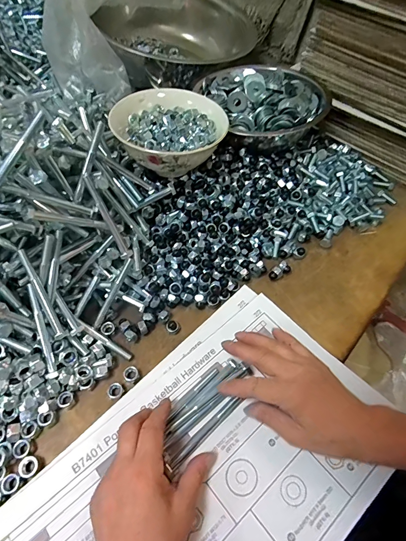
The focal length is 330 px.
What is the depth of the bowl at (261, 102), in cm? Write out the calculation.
Endpoints: (192, 90), (324, 90)
True size ≈ 19.8 cm
Size in the image = 324 - 192 = 132 px
Distance from the camera = focal length × true size / size in the image = 330 × 19.8 / 132 = 49.5 cm
